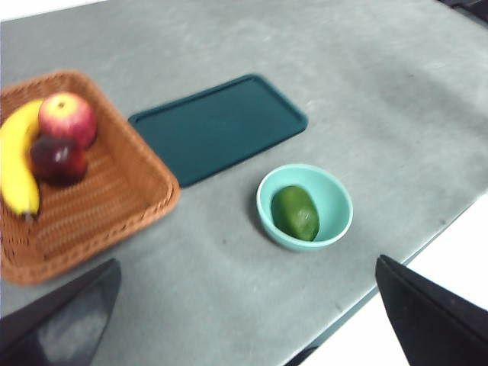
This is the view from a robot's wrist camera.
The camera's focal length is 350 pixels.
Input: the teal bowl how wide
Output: Roughly 120 mm
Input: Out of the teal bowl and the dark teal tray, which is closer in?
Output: The teal bowl
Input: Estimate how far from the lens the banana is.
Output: Roughly 447 mm
